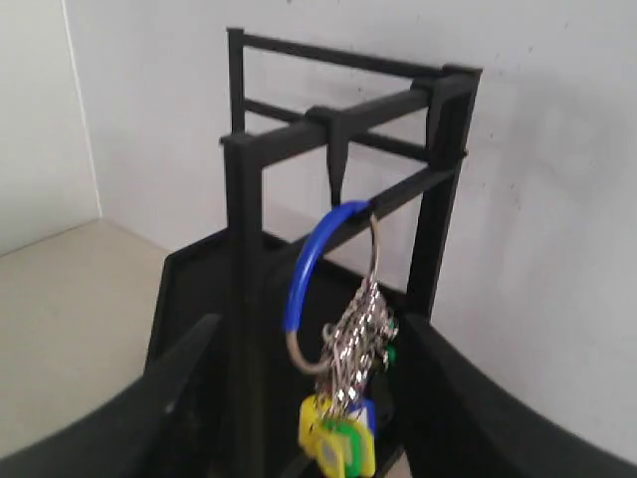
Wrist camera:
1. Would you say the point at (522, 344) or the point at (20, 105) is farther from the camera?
point at (20, 105)
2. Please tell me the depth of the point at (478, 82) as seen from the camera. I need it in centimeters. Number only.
31.1
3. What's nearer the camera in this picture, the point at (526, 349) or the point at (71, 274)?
point at (526, 349)
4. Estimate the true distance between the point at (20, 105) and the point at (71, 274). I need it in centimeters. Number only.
26.5
